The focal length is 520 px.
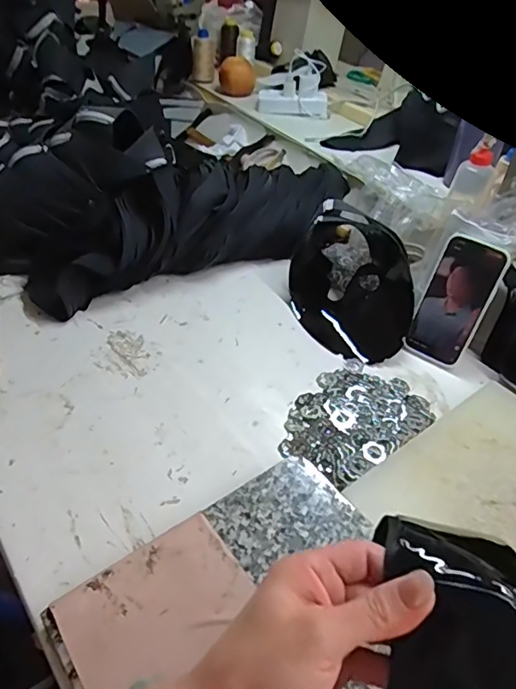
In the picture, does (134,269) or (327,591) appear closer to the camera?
(327,591)

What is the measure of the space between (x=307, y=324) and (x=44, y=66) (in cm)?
89.6

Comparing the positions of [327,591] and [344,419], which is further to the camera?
[344,419]

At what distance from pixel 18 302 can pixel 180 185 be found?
0.967 ft

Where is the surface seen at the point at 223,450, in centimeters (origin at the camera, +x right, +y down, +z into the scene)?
(-3.9, 11.9, 58.1)

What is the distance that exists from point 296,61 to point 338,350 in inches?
32.58

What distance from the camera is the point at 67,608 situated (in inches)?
16.57

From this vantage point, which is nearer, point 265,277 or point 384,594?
point 384,594

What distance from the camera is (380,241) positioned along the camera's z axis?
0.79 m

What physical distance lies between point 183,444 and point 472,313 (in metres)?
0.40

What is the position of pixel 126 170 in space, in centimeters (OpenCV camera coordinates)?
(-23.2, -30.5, 91.4)

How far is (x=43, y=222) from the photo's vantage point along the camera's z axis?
2.728 ft

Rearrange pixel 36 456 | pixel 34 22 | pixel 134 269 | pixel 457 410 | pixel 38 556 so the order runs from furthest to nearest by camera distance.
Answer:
pixel 34 22 → pixel 134 269 → pixel 457 410 → pixel 36 456 → pixel 38 556

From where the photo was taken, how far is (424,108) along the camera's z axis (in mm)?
1002

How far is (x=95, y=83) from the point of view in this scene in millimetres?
1239

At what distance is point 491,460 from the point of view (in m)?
0.57

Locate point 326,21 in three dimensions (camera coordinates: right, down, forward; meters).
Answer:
(0.173, -0.812, 1.310)

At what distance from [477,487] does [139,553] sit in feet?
1.12

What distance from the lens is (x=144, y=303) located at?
775 millimetres

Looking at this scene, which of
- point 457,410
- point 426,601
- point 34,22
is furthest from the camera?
point 34,22

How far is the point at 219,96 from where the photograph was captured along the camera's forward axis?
1277 mm

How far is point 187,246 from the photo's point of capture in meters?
0.79

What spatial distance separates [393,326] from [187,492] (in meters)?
0.36
